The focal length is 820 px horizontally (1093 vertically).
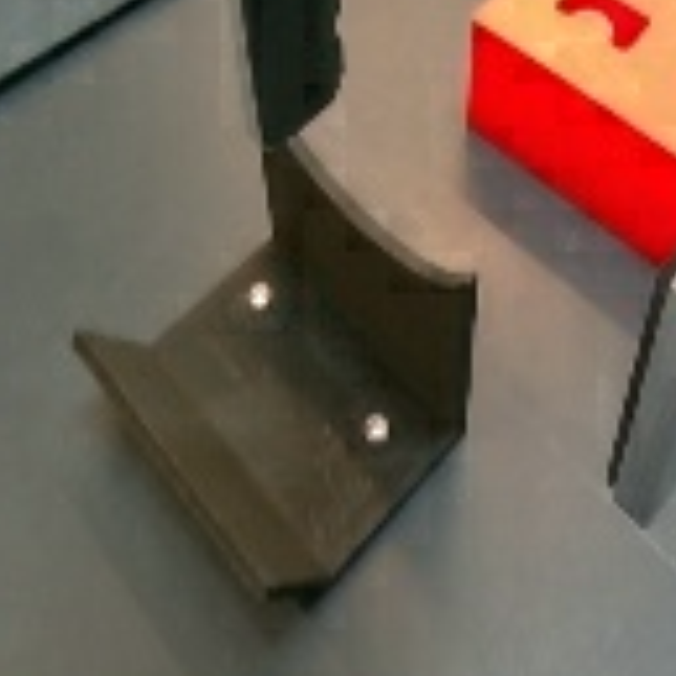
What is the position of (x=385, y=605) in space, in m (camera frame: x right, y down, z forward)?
(0.018, 0.077, 0.309)

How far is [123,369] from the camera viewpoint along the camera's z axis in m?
0.334

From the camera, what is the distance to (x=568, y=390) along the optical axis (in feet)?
1.148

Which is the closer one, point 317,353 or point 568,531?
point 568,531

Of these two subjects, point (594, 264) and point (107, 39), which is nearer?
point (594, 264)

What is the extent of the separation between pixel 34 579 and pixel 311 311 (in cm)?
14.1

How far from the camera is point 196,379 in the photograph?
14.05 inches

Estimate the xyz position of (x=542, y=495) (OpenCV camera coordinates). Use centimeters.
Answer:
(8.4, 4.8, 32.6)

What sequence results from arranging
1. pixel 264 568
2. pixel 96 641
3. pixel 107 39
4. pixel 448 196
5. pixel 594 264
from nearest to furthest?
pixel 264 568
pixel 96 641
pixel 594 264
pixel 448 196
pixel 107 39

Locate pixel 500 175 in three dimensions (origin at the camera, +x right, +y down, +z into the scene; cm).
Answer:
(8.3, -6.2, 41.6)

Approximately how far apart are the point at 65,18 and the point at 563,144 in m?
0.280

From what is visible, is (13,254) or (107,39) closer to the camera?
(13,254)

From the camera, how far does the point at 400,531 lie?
323 mm

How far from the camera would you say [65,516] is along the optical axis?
13.33 inches

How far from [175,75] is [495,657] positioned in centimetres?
29.9

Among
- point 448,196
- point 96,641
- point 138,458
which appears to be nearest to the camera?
point 96,641

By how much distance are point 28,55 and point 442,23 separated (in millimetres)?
229

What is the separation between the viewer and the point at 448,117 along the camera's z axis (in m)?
0.438

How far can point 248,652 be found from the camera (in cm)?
30.4

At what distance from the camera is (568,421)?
34.3 centimetres

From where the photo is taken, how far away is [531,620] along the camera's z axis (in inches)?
11.85

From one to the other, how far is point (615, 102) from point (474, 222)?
0.258 feet

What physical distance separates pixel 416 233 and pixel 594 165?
3.46 inches
